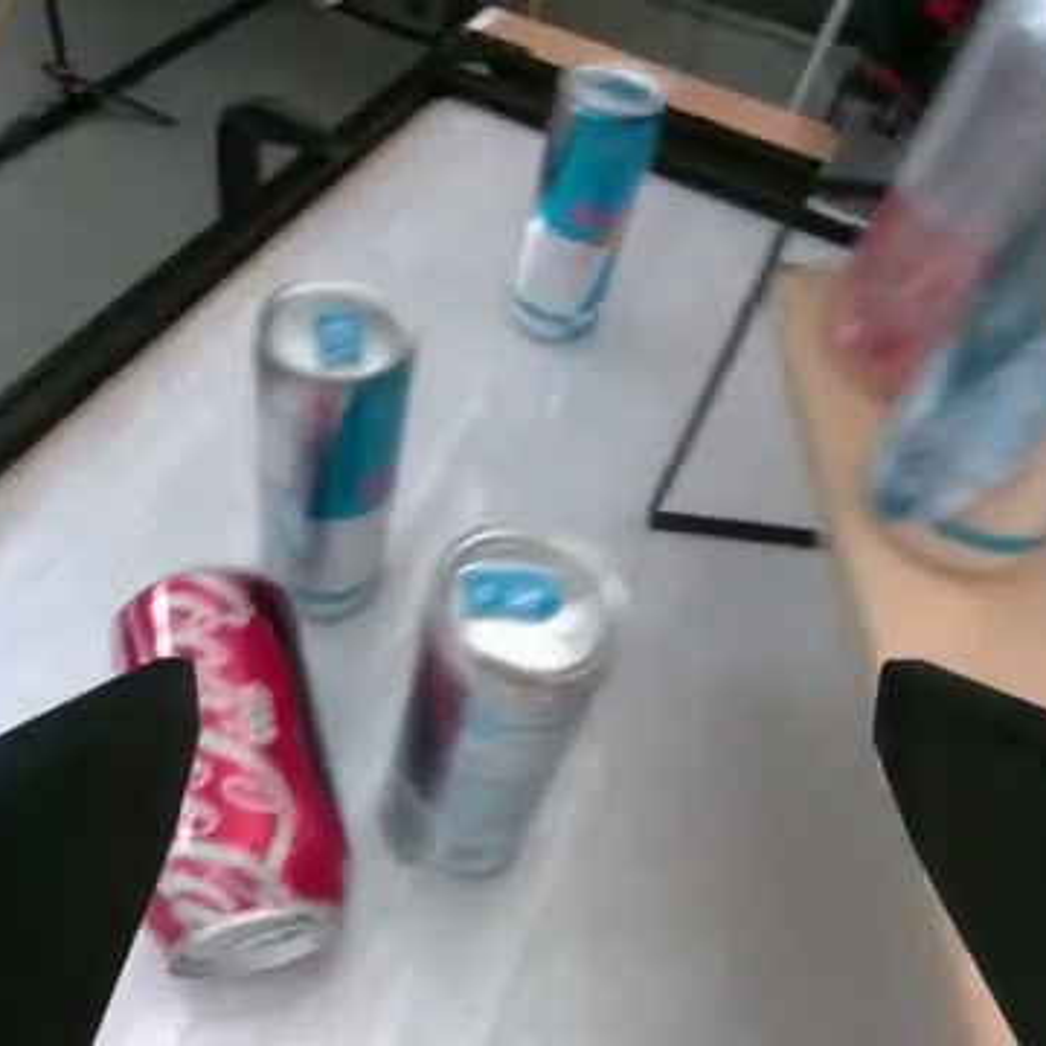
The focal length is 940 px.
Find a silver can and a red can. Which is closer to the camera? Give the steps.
Silver can: pixel (335, 350), depth: about 29.9 cm
Red can: pixel (245, 910), depth: about 25.9 cm
Comparison: 25.9 < 29.9
Answer: red can
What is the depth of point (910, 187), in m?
0.268
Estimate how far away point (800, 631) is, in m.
0.426
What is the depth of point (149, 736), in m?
0.092
